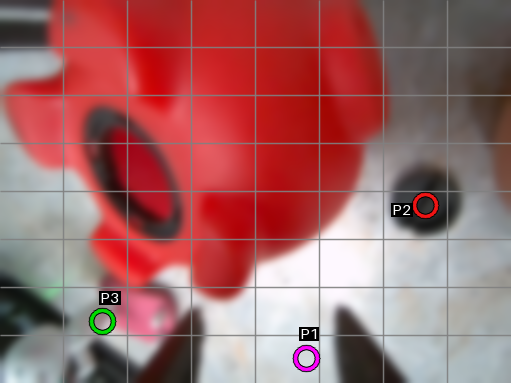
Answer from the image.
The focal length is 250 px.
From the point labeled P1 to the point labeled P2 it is 0.143m.
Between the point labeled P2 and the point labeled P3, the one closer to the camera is the point labeled P2.
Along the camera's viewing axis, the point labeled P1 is 0.201m out.
